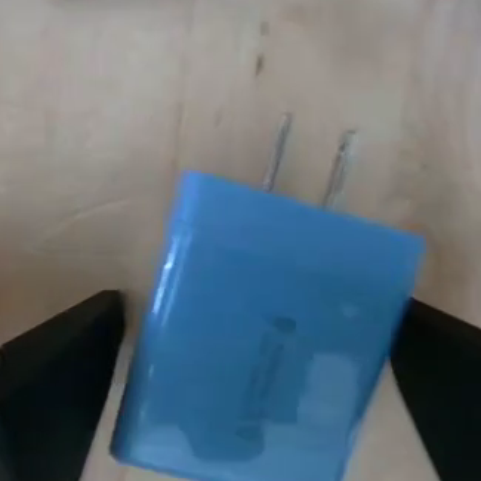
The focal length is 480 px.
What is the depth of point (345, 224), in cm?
8.2
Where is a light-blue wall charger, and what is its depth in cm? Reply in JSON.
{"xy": [284, 284], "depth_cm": 8.3}
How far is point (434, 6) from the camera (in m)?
0.104
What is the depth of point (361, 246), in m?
0.083
